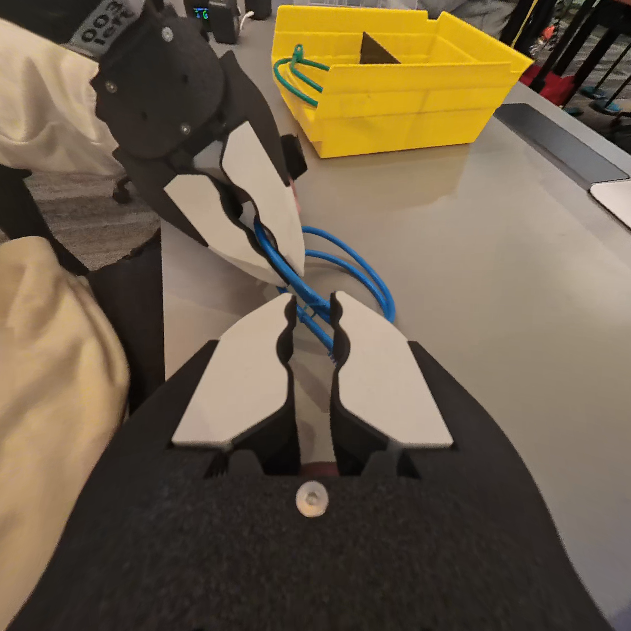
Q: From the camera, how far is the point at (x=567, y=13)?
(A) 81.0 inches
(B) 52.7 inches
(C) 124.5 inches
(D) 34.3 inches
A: C
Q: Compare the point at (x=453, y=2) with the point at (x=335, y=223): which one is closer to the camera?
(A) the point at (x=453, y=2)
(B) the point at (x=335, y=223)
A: B
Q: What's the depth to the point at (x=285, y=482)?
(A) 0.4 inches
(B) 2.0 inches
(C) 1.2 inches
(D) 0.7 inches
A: B
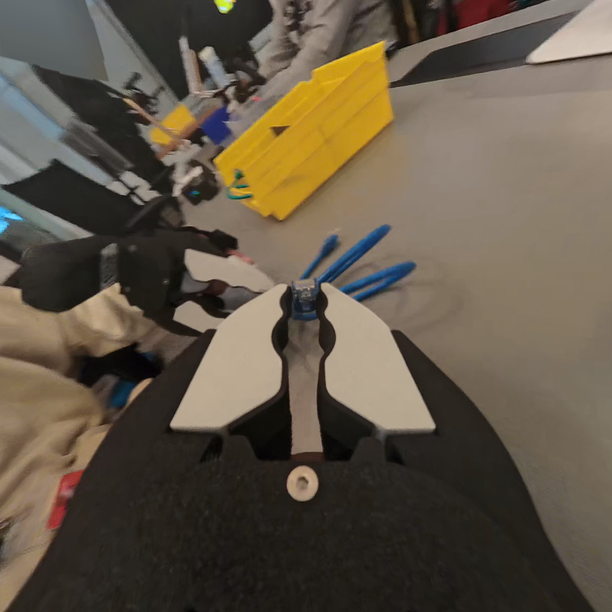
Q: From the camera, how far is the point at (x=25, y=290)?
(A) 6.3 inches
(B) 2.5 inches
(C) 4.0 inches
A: A
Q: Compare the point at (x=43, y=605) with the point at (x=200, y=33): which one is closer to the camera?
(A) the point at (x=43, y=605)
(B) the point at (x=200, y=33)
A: A
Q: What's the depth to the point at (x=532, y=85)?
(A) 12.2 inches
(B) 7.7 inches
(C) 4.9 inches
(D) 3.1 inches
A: A
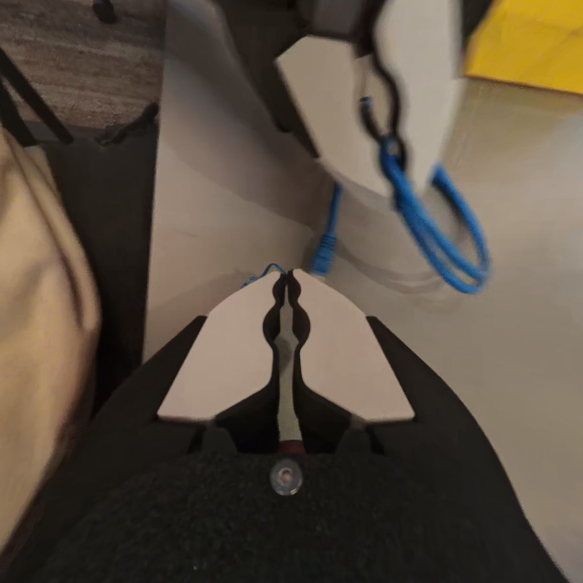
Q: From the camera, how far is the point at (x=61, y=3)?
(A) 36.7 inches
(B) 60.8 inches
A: A
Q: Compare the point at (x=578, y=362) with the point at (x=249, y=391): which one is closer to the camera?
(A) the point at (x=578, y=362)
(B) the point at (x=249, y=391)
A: B
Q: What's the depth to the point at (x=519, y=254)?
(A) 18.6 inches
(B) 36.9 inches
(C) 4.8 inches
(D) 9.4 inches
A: D
